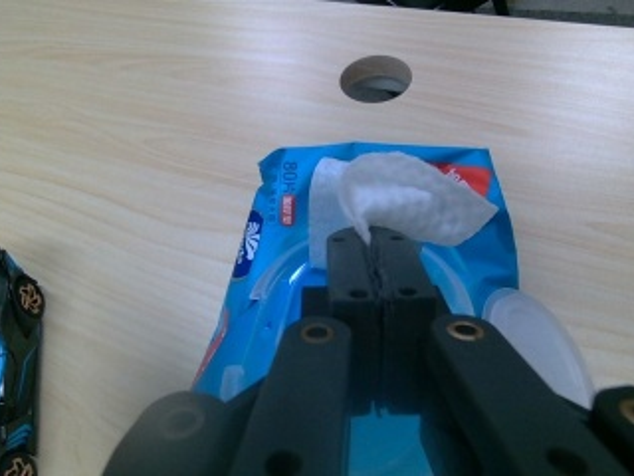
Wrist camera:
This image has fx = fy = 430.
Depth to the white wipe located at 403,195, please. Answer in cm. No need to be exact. I'd estimate 13 centimeters.
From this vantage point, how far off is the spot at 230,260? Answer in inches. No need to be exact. Depth: 9 inches.
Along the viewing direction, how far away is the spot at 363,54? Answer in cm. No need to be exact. About 31 centimeters from the camera.
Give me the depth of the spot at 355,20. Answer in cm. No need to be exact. The camera is 33 centimeters from the spot at 355,20.
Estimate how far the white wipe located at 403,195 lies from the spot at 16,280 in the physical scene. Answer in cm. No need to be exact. Roughly 21 centimeters in a straight line.
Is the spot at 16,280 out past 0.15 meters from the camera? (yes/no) yes
